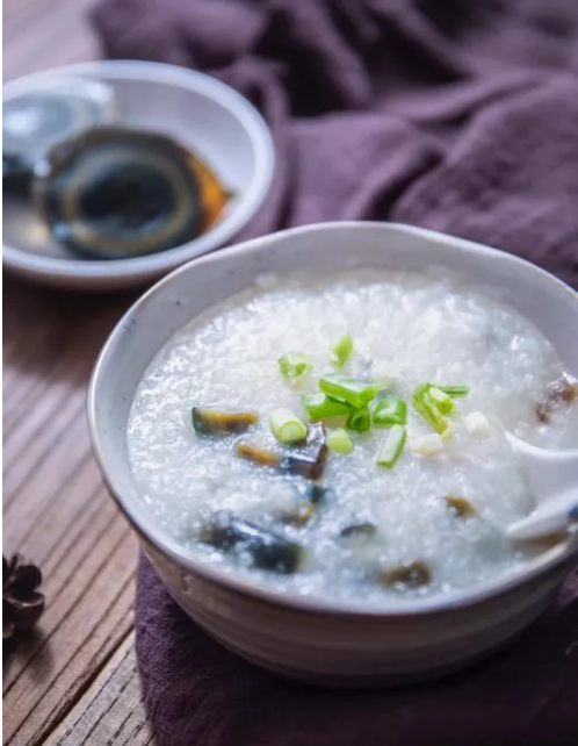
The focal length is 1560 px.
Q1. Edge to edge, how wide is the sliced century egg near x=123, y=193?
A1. 1.5 inches

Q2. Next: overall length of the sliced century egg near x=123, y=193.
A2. 2.2 inches

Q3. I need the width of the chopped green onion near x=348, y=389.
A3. 0.2 inches

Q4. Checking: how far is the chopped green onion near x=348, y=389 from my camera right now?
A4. 13.3 inches

